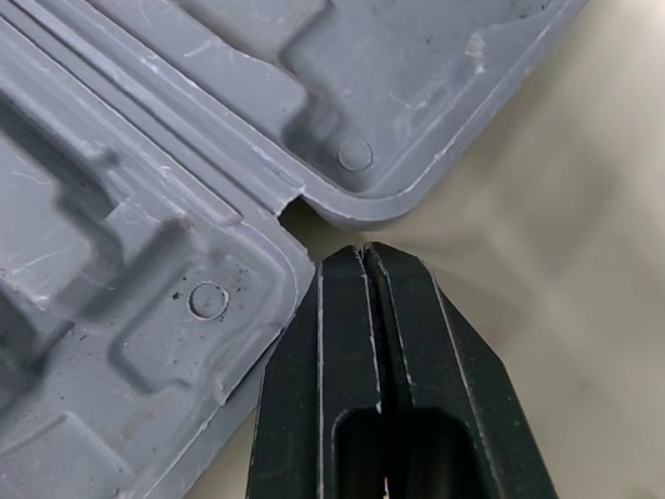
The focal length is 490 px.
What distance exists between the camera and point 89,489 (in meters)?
0.09

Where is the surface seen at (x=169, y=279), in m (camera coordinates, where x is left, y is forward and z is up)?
(0.033, 0.098, -0.006)

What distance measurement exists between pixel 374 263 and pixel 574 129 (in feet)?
0.21

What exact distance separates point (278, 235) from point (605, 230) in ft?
0.24

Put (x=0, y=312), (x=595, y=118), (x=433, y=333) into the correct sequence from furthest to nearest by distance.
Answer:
(x=595, y=118)
(x=0, y=312)
(x=433, y=333)

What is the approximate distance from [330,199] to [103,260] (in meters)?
0.04

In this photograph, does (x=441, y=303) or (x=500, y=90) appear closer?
(x=441, y=303)

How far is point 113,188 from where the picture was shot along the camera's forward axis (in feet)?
0.31

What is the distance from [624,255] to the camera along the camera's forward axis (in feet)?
0.35

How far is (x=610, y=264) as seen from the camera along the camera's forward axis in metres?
0.11

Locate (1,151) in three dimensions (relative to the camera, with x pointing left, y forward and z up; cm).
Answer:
(6.5, 9.2, 1.9)

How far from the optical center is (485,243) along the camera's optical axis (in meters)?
0.11

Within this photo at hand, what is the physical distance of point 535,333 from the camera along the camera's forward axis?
10.2cm

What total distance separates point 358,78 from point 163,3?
45 mm

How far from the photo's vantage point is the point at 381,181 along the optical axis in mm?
97

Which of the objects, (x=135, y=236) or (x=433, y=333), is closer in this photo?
(x=433, y=333)

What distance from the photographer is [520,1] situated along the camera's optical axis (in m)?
0.12

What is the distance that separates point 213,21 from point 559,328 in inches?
3.95

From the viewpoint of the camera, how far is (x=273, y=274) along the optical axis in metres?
0.09

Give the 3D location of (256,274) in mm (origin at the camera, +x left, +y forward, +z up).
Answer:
(15, 97, -5)

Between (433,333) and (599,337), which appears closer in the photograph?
(433,333)

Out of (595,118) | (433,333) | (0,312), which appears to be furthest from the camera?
(595,118)

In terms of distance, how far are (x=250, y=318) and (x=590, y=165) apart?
8.4cm
